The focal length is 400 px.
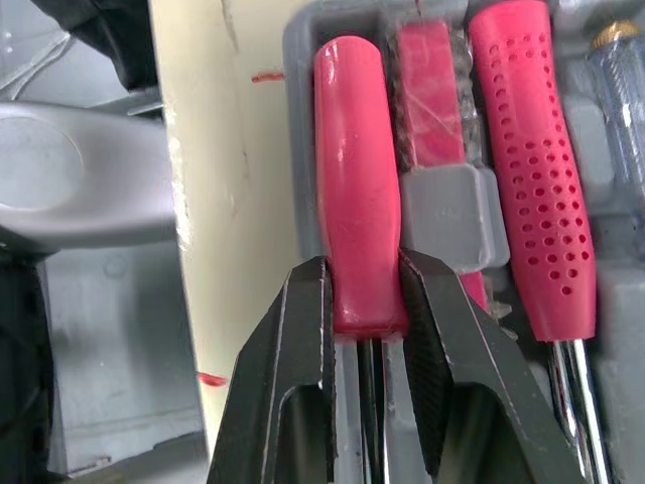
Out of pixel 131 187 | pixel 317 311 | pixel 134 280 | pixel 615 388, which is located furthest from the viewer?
pixel 134 280

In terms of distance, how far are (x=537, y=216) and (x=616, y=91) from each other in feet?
0.153

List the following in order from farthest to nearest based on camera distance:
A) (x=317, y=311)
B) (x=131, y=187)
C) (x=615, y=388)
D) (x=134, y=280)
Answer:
(x=134, y=280) > (x=131, y=187) > (x=615, y=388) > (x=317, y=311)

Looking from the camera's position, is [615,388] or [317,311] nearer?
[317,311]

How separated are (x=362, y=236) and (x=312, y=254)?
0.091ft

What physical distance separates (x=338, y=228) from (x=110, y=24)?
21.95 inches

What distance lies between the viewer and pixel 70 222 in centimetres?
24.1

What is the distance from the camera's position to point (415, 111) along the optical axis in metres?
0.115

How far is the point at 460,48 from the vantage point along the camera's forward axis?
12.0 centimetres

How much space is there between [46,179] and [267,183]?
17.3 centimetres

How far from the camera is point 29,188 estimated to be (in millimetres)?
228

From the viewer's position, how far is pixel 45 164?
23.2 cm

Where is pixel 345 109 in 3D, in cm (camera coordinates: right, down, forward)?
(0.6, -3.4, 10.1)

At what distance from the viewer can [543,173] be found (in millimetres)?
112

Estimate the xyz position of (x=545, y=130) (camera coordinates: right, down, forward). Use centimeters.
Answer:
(6.4, -3.2, 11.3)

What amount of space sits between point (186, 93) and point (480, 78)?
10.2 centimetres

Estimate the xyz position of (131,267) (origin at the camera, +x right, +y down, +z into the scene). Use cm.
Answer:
(-39.9, 5.4, 82.5)

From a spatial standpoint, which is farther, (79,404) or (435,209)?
(79,404)

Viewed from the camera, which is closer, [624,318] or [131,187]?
[624,318]

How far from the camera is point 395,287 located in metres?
0.088

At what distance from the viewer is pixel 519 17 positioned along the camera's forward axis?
11.5 centimetres

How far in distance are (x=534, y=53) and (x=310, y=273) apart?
0.095 metres

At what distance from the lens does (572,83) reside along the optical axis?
0.120 metres
